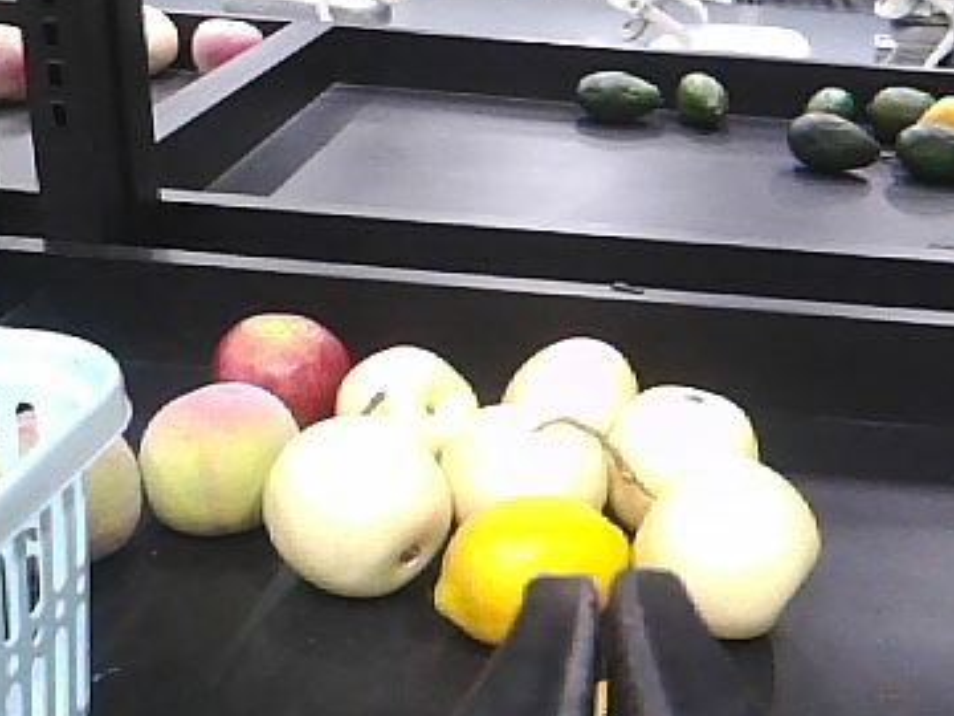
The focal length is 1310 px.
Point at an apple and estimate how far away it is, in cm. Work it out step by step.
Pixel: (356, 491)
Endpoints: (293, 440), (420, 568)
Apparent size = sqrt((420 - 293)^2 + (568 - 440)^2) = 180 px
Physical size: about 8.4 cm
Depth = focal length * physical size / apparent size = 1310 * 8.4 / 180 = 61.1 cm
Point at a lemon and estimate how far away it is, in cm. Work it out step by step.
Pixel: (528, 537)
Endpoints: (435, 601), (611, 521)
Apparent size = sqrt((611 - 435)^2 + (601 - 521)^2) = 193 px
Physical size: about 8.6 cm
Depth = focal length * physical size / apparent size = 1310 * 8.6 / 193 = 58.4 cm
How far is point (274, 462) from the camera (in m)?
0.62
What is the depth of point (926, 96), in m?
1.48
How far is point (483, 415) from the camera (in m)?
0.67
